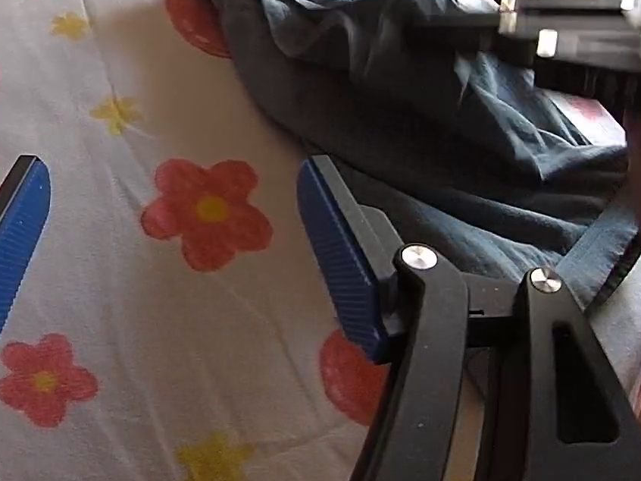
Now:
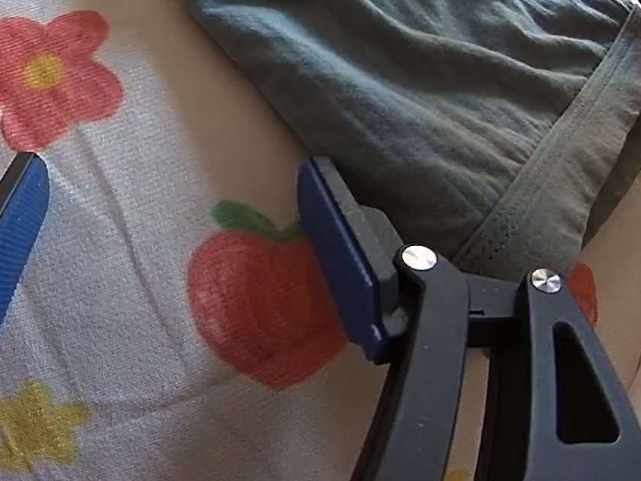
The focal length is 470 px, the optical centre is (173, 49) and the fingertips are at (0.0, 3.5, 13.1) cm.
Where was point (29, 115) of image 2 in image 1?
[204, 243]
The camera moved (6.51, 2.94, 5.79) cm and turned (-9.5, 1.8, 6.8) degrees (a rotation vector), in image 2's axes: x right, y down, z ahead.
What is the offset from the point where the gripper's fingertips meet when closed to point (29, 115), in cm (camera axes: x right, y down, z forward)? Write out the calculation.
Match in image 1: (204, 243)
Lens distortion: small
With the camera's turn undone = (204, 243) rotated by (9.5, -1.8, -6.8) degrees = (205, 153)
Shift in x = 205 - 29 = 176 px
Pixels from centre = 205 - 173 = 32 px
Depth = (focal length * move right - pixels from centre * move ahead) / shift = (470 * 6.51 - 32 * 5.79) / 176 = (3059.7 - 185.28) / 176 = 2874.42 / 176 = 16.3 cm
Right of the camera ~ -5.2 cm
Down from the camera ~ 2.4 cm
From the fingertips = (right, down, depth) - fingertips = (-5.2, 2.4, 16.3) - (0.0, 3.5, 13.1) = (-5.2, -1.1, 3.2) cm
Between the fingers? no
